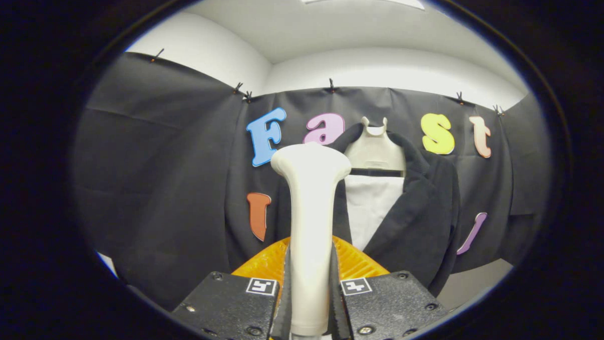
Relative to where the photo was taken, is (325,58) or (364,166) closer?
(364,166)

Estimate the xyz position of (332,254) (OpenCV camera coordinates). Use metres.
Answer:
(0.021, 0.070, 0.099)

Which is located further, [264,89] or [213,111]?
[264,89]

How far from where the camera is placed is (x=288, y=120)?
855 mm

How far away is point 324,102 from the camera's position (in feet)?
2.748

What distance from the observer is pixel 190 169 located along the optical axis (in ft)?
2.023

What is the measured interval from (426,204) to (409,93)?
817 mm

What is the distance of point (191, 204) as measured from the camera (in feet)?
1.950

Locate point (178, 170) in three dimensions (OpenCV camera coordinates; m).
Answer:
(-0.552, -0.002, 0.556)

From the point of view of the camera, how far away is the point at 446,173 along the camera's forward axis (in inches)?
8.81

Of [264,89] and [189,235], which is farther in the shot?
[264,89]

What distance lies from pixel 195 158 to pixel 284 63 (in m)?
1.610

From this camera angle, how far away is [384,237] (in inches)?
8.81

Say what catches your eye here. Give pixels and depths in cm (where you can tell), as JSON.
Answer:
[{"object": "cream plastic hanger form", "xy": [374, 150]}, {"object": "white inner panel", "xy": [371, 210], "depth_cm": 25.7}]

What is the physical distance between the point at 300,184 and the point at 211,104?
0.884 m

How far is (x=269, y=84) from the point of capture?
1457 millimetres

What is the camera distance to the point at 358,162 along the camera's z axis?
0.994ft

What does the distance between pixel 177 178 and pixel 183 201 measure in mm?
117
